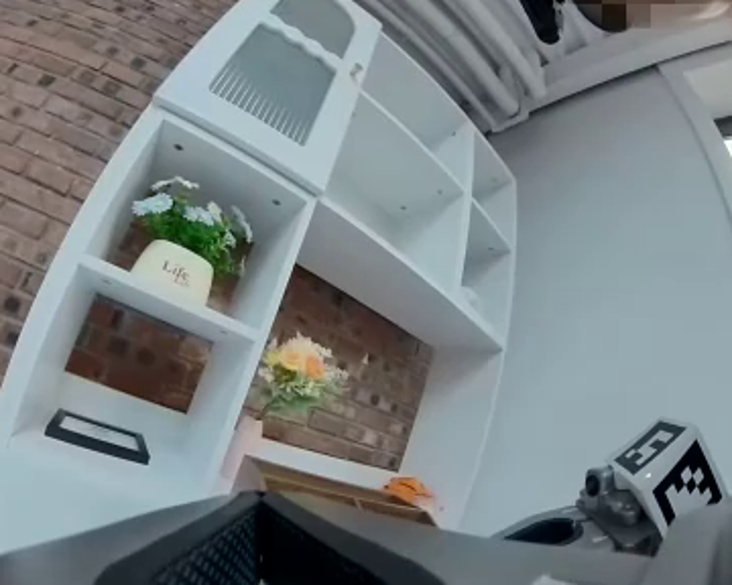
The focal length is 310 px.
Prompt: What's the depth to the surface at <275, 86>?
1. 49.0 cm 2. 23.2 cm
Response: 1

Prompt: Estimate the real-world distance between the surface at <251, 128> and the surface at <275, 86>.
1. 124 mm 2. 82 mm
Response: 1

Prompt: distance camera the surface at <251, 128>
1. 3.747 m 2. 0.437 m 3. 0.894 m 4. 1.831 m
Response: 2

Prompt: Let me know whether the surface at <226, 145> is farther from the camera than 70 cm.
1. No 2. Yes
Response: 1

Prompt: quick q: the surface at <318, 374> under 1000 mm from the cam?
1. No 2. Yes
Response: 2

